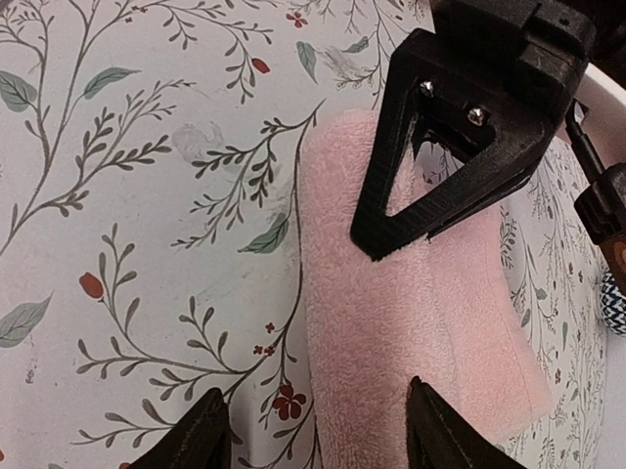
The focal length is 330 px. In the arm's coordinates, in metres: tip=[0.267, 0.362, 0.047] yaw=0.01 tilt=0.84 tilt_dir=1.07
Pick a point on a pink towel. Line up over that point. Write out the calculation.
Pink towel: pixel (426, 312)
Spot straight below the gripper: (272, 382)
Offset right in the image: about 0.037 m
Offset up in the image: about 0.027 m
Image right, in the arm's axes = (cos(yaw), sin(yaw)) = (cos(0.01), sin(0.01)) = (1.000, 0.010)
Image up, in the arm's axes = (-sin(yaw), cos(yaw)) = (-0.010, 1.000)
Move = offset right * image right + offset up * image up = 0.037 * (1.000, 0.010) + 0.027 * (-0.010, 1.000) = (0.037, 0.027) m
New position = tip + move = (0.267, 0.362) + (0.037, 0.027) = (0.304, 0.389) m
Distance to move = sqrt(0.037^2 + 0.027^2) = 0.046 m
Lined up before moving (within 0.02 m)? 0.046 >= 0.02, so no
